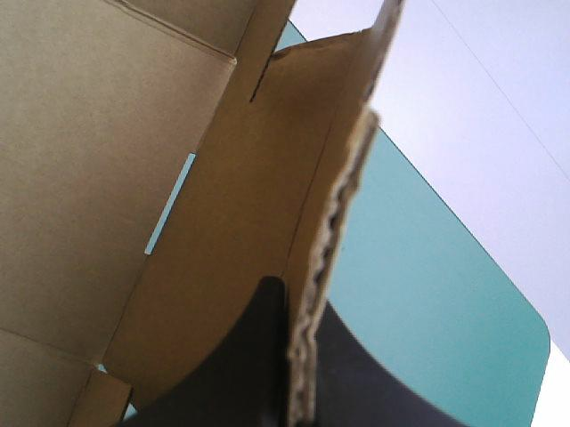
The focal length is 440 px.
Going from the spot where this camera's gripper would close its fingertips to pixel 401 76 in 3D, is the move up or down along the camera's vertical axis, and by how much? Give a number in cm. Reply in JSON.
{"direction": "up", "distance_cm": 16.6}

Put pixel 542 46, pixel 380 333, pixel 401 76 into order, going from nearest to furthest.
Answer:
pixel 380 333 < pixel 401 76 < pixel 542 46

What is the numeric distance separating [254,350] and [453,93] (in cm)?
54.3

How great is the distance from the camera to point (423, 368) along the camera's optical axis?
0.43 m

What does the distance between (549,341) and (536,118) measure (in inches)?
12.27

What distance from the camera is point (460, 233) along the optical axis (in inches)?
19.95

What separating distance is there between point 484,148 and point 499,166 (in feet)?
0.11

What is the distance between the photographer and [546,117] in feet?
2.19

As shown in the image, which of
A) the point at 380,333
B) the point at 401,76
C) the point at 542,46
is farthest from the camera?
the point at 542,46

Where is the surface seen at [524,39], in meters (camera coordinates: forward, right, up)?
(0.668, 0.361, 0.231)

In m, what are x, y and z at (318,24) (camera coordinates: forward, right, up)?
(0.458, 0.036, 0.175)

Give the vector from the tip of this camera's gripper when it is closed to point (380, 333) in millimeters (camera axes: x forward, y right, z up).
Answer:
(288, 89, -98)

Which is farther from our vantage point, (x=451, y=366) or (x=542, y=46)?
(x=542, y=46)

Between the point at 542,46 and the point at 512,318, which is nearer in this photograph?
the point at 512,318

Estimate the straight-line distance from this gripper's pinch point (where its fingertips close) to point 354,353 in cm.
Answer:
4.2

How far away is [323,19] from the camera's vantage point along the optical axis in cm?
46.4

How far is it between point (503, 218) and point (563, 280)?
0.14 metres

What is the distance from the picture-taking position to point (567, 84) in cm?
71.8

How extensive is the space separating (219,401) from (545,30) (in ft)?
2.68

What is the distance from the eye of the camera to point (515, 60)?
646mm

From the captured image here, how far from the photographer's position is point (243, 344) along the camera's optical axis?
0.275 feet

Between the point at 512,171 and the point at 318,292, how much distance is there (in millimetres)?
579

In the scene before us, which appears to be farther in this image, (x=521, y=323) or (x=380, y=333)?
(x=521, y=323)

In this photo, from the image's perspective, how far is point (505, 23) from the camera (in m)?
0.65

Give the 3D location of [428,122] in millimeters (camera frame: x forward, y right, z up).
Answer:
(516, 169, 82)

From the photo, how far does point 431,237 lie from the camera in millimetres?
479

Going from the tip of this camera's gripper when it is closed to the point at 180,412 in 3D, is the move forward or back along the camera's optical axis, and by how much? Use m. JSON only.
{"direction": "back", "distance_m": 0.061}
